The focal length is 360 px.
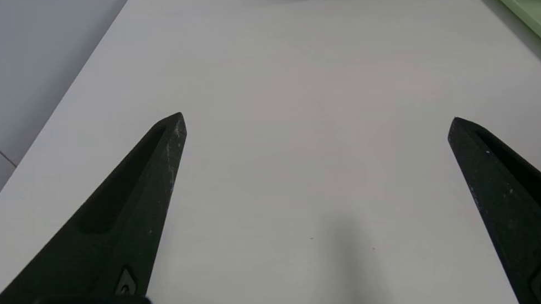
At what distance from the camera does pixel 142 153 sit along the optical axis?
0.100 metres

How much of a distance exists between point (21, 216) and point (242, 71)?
20.1 cm

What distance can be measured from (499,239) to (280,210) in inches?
5.30

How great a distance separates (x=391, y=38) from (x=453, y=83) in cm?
8.2

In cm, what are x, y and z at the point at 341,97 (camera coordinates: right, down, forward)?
(5.5, -4.3, 27.4)

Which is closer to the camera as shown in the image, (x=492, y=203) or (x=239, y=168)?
(x=492, y=203)

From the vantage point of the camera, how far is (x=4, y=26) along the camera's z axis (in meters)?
0.319

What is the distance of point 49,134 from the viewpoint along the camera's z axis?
32.0cm

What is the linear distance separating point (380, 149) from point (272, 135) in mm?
77

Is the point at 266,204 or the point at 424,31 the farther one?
the point at 424,31

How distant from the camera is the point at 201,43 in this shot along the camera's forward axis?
1.244 ft

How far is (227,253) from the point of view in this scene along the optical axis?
0.203 m

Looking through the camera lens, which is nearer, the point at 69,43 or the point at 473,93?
the point at 473,93

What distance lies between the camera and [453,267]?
17.1 cm

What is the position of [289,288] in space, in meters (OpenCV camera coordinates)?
(0.010, 0.069, 0.182)

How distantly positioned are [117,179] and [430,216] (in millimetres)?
163

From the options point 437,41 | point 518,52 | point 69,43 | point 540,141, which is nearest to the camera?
point 540,141

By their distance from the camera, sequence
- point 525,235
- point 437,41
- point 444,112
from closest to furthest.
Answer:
point 525,235
point 444,112
point 437,41

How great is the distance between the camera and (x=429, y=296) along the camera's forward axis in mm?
165

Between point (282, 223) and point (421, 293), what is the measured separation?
0.264 ft

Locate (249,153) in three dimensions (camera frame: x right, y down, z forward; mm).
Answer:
(-14, 1, 253)

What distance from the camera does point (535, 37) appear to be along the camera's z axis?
0.901ft

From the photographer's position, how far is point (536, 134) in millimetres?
212
